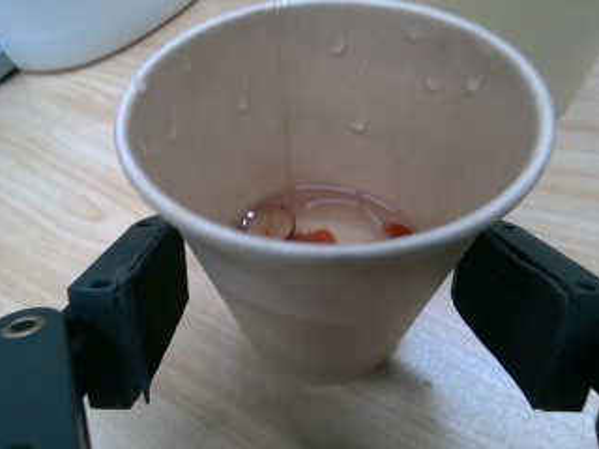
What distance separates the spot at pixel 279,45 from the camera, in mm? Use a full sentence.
The camera's distance to the spot at pixel 279,45 comes out to 92 millimetres.
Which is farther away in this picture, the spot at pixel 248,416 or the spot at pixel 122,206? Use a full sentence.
Seen from the camera, of the spot at pixel 248,416 and the spot at pixel 122,206 the further one is the spot at pixel 122,206.
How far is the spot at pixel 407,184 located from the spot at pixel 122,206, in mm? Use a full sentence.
The actual distance between the spot at pixel 407,184 and the spot at pixel 122,206 is close to 119 millimetres.
